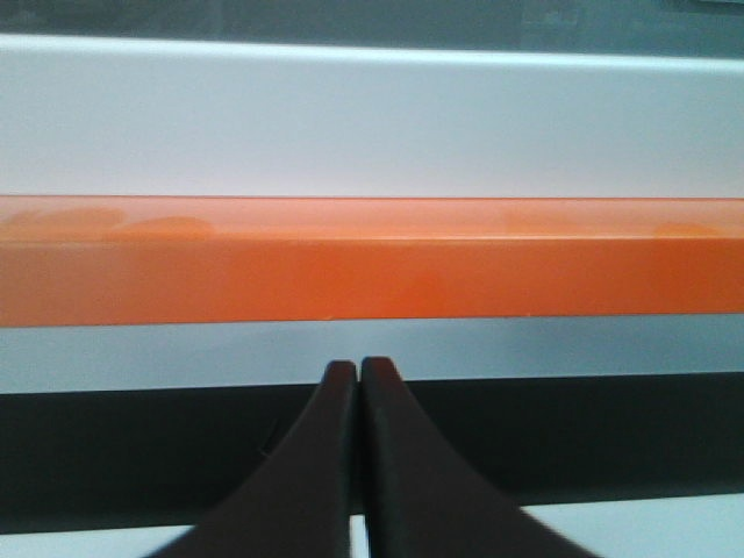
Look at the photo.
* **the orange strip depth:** 12.8 cm
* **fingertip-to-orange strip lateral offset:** 6.1 cm to the left
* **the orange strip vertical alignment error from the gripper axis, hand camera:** 2.4 cm up
